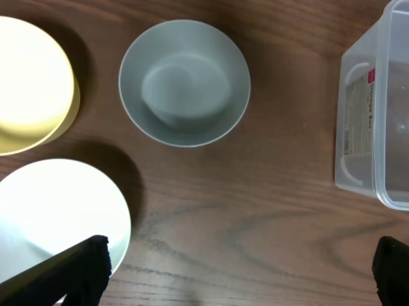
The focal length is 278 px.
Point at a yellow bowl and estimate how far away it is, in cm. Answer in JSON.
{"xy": [10, 85], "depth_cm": 27.1}
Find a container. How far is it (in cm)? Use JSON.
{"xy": [364, 110], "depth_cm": 25.1}
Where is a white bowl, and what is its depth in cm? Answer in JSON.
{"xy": [49, 216], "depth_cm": 27.0}
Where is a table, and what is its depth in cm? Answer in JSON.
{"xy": [240, 264], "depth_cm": 29.8}
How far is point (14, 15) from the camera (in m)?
0.28
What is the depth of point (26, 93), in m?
0.27
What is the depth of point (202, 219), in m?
0.29
